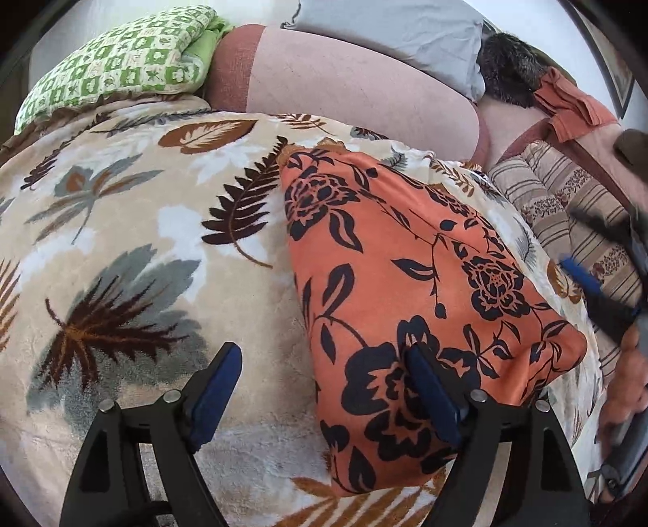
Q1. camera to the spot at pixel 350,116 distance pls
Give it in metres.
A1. Depth: 0.463 metres.

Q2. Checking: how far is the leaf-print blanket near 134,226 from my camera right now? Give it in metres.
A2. That's 0.168 metres.

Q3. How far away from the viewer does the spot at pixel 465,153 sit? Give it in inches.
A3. Approximately 22.9 inches.

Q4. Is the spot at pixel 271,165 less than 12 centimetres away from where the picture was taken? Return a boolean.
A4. False

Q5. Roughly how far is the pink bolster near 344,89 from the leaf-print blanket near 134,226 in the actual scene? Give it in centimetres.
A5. About 48.9 centimetres apart.

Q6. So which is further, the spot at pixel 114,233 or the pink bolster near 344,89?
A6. Probably the pink bolster near 344,89.

